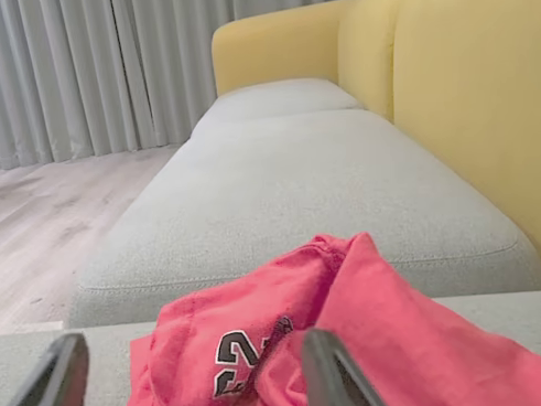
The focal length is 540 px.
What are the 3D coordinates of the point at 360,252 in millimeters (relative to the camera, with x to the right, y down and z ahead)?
(41, 23, 258)

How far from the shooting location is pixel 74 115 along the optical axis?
3672 mm

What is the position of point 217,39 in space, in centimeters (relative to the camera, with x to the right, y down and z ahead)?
(-28.6, -83.5, 300.4)

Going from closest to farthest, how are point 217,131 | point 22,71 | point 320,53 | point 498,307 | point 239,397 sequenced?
1. point 239,397
2. point 498,307
3. point 217,131
4. point 320,53
5. point 22,71

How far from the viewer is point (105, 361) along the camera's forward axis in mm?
361

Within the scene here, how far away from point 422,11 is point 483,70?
40.6cm

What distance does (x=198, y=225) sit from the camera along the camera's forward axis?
2.336ft

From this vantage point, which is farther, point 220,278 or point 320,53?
point 320,53

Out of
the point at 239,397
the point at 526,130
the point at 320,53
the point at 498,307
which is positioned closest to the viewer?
the point at 239,397

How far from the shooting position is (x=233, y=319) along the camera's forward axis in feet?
0.876

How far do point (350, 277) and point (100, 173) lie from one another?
2986 millimetres

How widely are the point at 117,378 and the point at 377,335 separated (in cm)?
19.0

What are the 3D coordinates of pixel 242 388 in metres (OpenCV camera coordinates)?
(-0.012, 0.088, 0.250)

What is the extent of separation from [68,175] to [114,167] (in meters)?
0.267

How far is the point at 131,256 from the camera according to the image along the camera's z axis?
66.8 cm

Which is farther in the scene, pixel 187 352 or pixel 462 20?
pixel 462 20

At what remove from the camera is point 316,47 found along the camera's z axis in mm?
2783

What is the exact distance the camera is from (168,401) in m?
0.239

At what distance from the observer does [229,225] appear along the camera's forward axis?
70.0 centimetres

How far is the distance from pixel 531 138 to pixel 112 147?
3303mm

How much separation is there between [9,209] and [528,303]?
8.438 feet

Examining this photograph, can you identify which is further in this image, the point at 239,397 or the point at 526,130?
the point at 526,130

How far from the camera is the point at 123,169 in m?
3.087
